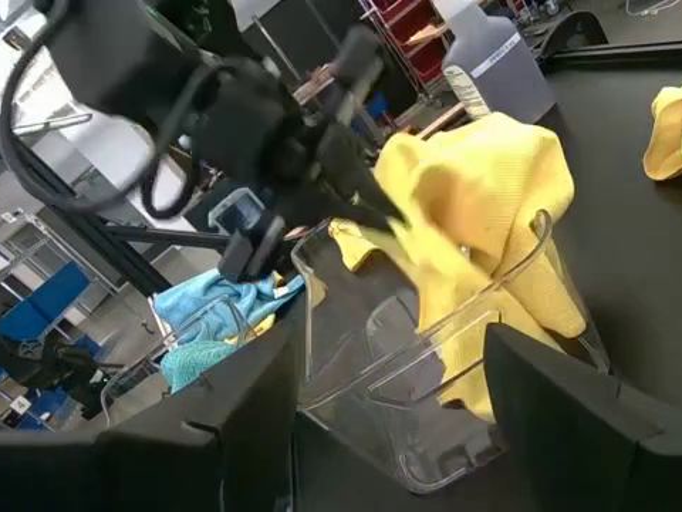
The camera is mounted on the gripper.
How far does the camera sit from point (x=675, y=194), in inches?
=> 13.1 inches.
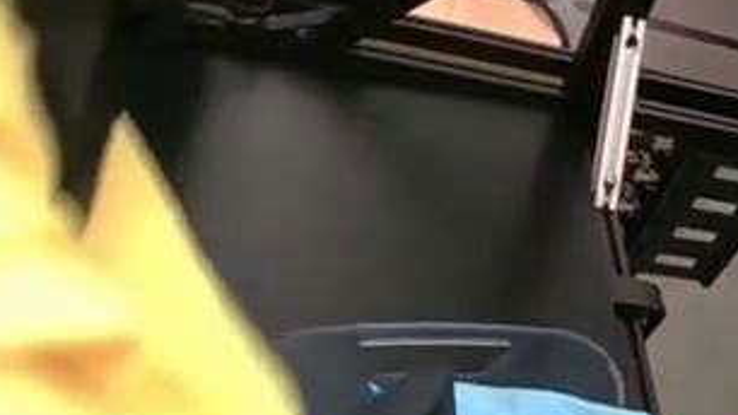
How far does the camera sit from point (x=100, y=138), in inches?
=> 8.3 inches.
